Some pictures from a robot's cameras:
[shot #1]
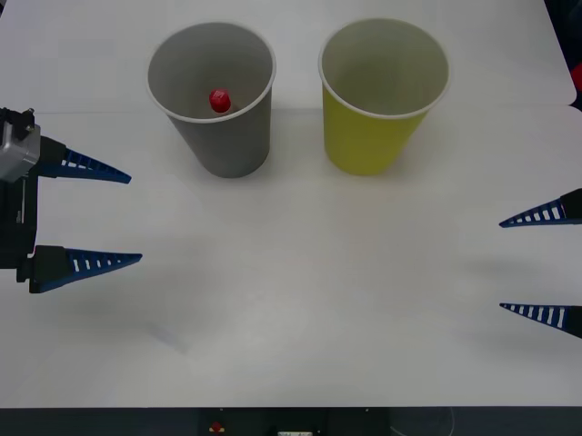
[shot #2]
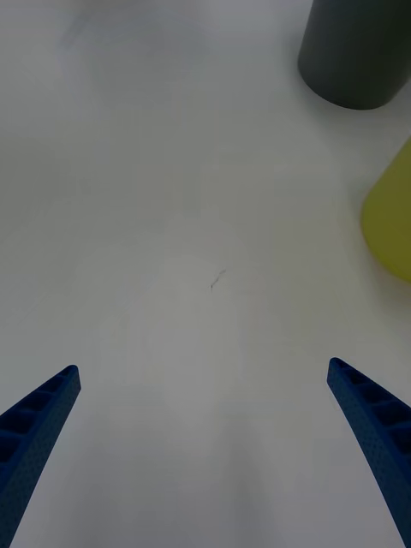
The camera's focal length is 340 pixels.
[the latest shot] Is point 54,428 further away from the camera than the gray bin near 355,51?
No
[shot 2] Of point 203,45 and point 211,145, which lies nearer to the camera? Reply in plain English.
Out of point 203,45 and point 211,145, closest to the camera is point 211,145.
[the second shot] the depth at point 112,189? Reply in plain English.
The depth of point 112,189 is 387 millimeters.
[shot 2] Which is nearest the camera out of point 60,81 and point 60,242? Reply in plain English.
Measured from the camera, the closer of point 60,81 and point 60,242 is point 60,242.
